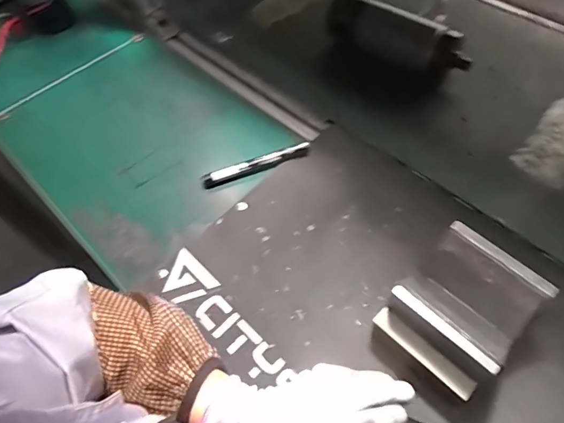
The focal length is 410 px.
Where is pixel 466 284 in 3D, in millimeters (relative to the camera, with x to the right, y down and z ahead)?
(171, 67, 372)

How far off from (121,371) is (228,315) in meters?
0.120

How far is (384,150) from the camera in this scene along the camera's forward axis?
543mm

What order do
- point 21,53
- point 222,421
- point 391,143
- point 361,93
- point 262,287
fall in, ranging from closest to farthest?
point 222,421
point 262,287
point 391,143
point 361,93
point 21,53

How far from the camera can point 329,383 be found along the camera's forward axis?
0.353 m

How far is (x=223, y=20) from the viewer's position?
82.4 centimetres

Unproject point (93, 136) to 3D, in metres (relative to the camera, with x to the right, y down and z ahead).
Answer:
(-0.285, -0.114, 0.647)

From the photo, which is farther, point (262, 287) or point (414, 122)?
point (414, 122)

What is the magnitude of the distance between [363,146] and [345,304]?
223 millimetres

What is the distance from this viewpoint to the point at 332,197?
51.5cm

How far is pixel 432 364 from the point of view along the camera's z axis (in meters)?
0.365

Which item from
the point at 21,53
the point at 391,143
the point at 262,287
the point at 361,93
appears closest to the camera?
the point at 262,287

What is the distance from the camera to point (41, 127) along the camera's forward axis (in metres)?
0.682

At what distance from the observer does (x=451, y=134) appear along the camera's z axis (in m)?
0.541

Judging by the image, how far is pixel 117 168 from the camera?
0.599 metres

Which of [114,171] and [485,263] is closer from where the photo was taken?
[485,263]

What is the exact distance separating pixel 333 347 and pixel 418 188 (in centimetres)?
22.3

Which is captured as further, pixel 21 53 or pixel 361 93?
pixel 21 53

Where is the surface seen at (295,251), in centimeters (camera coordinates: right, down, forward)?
(1.6, 4.7, 48.1)

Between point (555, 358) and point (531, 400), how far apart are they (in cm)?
4.9

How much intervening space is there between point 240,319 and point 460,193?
303 millimetres

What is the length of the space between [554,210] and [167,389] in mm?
459

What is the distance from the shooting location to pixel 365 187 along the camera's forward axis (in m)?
0.518
